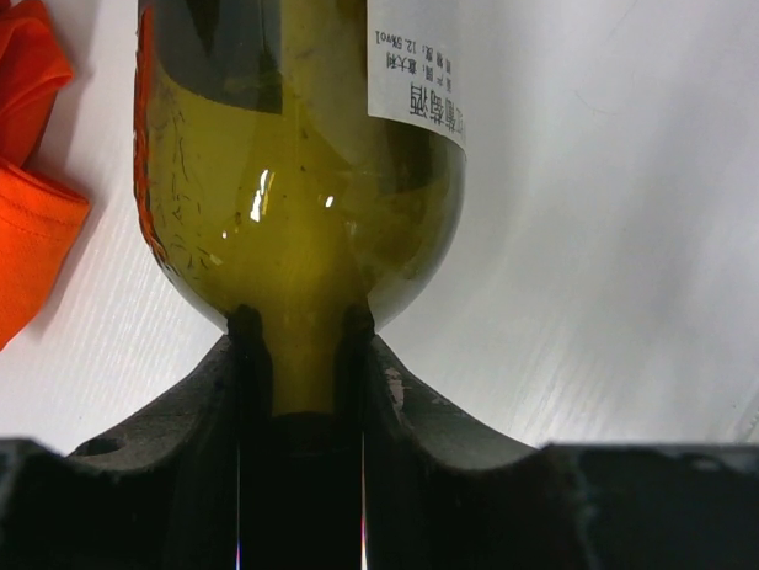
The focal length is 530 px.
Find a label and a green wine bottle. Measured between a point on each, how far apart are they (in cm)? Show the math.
Label: at (415, 83), depth ≈ 11.4 cm
Green wine bottle: at (299, 195), depth ≈ 10.6 cm
Difference in the image plane ≈ 3.5 cm
Depth difference = 11.4 − 10.6 = 0.8 cm
Total distance = √(difference in the image plane² + depth difference²) = √(3.5² + 0.8²) = 3.6 cm
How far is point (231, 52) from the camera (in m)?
0.107
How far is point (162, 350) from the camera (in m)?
0.237
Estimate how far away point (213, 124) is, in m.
0.108
